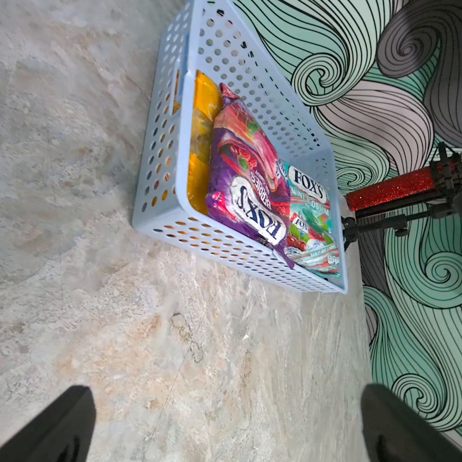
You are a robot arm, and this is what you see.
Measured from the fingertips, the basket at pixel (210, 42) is 0.386m away.
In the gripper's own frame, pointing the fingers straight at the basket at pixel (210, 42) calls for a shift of 0.020m left and 0.137m up.
